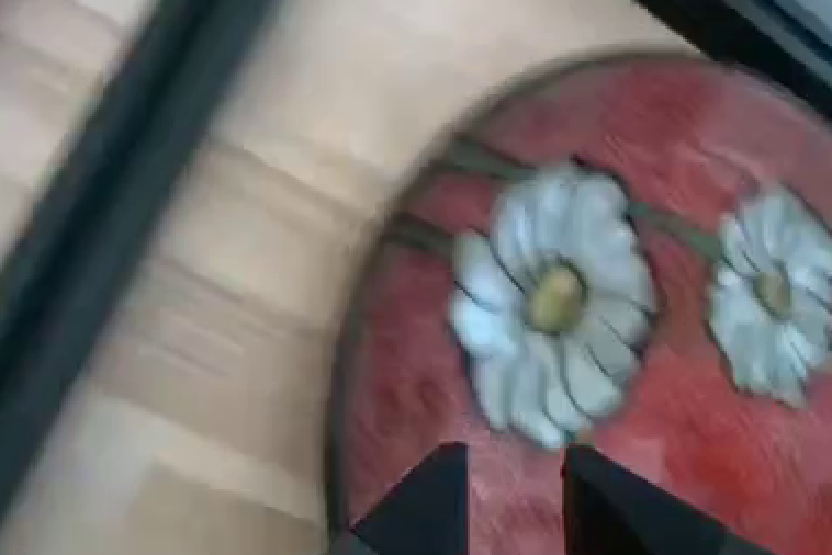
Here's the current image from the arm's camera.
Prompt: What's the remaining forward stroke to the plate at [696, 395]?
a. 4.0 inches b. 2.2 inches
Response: a

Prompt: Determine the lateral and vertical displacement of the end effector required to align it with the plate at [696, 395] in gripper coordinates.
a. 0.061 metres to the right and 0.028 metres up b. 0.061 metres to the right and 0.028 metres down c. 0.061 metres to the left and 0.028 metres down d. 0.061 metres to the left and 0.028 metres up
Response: b

